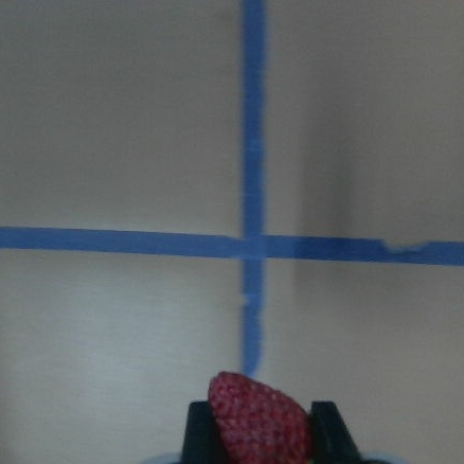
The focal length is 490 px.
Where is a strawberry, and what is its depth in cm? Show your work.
Pixel: (264, 429)
Edges: (222, 442), (311, 435)
Apparent span = √((311 - 222)² + (442 - 435)²) = 89 px
True span ≈ 2.4 cm
Distance = focal length × true span / apparent span = 490 × 2.4 / 89 = 13.2 cm
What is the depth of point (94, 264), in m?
0.223
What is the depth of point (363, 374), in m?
0.217
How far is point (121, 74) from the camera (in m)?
0.203
